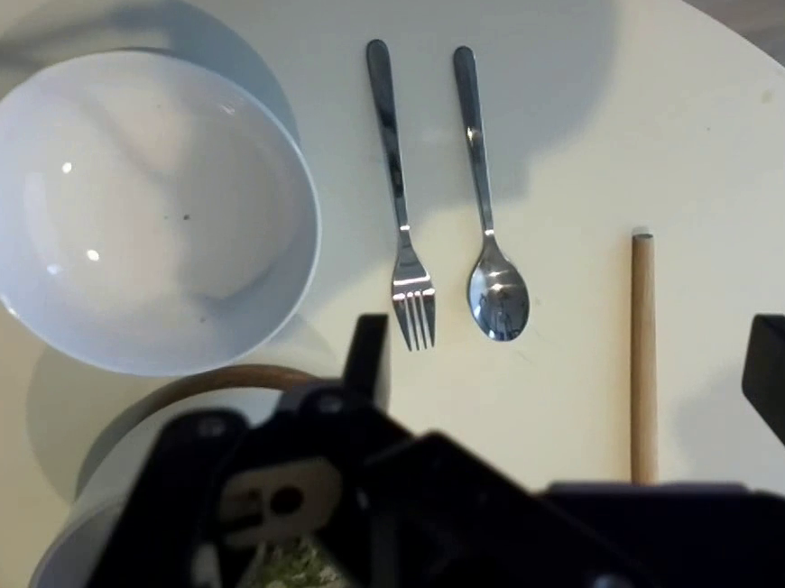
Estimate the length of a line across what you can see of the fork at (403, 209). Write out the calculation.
Actual size ≈ 19.4 cm
Edges: (387, 49), (418, 348)
Apparent size = sqrt((418 - 387)^2 + (348 - 49)^2) = 301 px
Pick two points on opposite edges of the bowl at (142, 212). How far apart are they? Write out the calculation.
Actual size ≈ 17.7 cm
Edges: (142, 51), (142, 374)
Apparent size = 374 - 51 = 323 px
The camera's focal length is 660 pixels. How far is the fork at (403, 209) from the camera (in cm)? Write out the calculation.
Distance = focal length * actual size / apparent size = 660 * 19.4 / 301 = 42.5 cm
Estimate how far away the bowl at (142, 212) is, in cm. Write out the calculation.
Distance = focal length * actual size / apparent size = 660 * 17.7 / 323 = 36.2 cm
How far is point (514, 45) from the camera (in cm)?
39.9
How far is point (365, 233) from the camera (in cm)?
42.3
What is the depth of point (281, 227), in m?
0.404
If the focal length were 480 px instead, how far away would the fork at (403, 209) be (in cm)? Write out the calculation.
Distance = focal length * actual size / apparent size = 480 * 19.4 / 301 = 30.9 cm
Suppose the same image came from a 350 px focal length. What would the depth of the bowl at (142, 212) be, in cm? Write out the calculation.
Distance = focal length * actual size / apparent size = 350 * 17.7 / 323 = 19.2 cm
